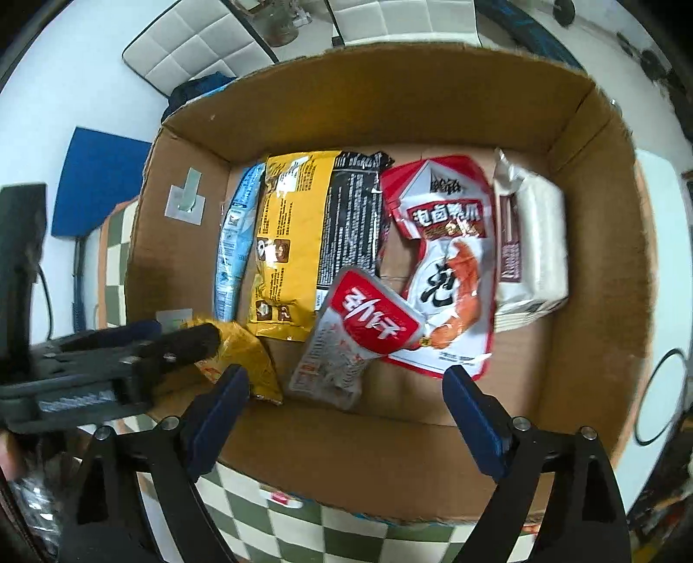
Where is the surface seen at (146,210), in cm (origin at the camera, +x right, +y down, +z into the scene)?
(-16.9, -7.1, 17.3)

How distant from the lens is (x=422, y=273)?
18.3cm

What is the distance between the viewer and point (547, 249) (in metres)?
0.131

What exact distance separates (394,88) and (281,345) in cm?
22.7

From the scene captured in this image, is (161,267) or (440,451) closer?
(440,451)

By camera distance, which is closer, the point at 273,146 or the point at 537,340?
the point at 537,340

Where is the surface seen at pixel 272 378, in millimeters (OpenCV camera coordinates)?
(-64, 75, 220)

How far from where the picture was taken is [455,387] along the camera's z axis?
9.8 cm

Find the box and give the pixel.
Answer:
(607,268)

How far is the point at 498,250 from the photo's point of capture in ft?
0.515

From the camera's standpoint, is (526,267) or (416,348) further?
(416,348)

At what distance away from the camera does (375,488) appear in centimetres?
12.1

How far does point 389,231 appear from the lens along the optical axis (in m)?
0.208

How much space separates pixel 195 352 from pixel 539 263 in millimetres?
202

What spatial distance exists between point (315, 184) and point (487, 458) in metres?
0.192

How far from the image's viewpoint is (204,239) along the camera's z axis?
0.786 feet

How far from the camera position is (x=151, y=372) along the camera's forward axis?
0.080 meters

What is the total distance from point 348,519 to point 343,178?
353 millimetres
